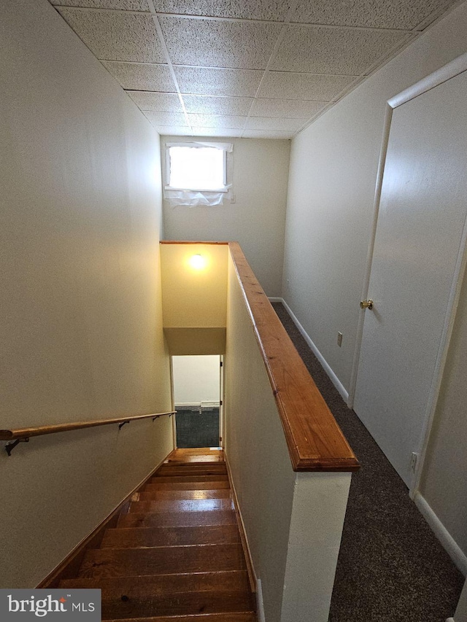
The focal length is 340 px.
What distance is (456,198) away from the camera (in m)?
1.52

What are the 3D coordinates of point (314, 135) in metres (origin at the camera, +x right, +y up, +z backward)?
(0.86, 1.84, -3.57)

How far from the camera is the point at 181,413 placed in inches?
262

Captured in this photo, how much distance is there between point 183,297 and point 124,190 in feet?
6.81

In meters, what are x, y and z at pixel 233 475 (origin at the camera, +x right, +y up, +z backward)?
(0.00, -1.34, -2.77)

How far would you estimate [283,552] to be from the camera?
91 centimetres

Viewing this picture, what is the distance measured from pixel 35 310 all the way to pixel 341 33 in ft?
6.19

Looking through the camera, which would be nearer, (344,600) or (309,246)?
(344,600)

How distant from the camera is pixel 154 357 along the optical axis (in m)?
3.79

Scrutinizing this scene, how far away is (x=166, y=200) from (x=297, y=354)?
13.4 ft

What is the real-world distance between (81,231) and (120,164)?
3.16ft

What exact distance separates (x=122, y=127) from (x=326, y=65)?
1459 mm

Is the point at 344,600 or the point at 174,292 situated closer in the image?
the point at 344,600

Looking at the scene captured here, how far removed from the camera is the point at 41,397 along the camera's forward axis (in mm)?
1329

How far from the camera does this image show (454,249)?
153 centimetres

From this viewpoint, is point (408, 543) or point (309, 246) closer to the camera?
point (408, 543)

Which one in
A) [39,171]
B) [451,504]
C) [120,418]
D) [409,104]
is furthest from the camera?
[120,418]

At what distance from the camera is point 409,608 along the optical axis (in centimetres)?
135

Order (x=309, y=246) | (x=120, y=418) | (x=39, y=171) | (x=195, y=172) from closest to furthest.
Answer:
(x=39, y=171) < (x=120, y=418) < (x=309, y=246) < (x=195, y=172)

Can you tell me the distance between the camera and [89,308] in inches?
70.4

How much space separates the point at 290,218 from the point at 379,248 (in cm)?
266

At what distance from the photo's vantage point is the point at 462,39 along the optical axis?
1.47m

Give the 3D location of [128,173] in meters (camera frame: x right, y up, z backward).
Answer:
(-0.81, 1.06, -2.62)
